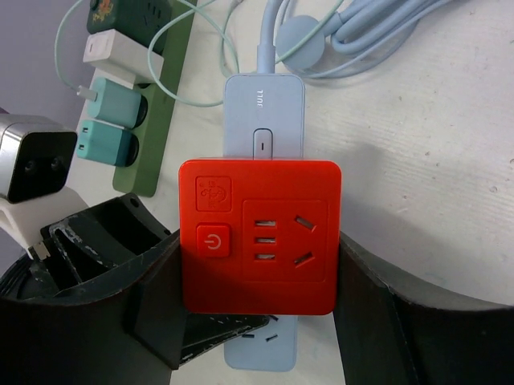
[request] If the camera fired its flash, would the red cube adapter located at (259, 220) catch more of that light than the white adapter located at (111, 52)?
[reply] yes
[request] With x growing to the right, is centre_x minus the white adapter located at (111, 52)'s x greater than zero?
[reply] yes
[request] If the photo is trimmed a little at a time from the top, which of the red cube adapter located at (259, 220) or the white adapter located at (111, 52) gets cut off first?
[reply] the white adapter
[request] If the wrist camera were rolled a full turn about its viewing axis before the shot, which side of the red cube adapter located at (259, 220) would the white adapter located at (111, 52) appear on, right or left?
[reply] left
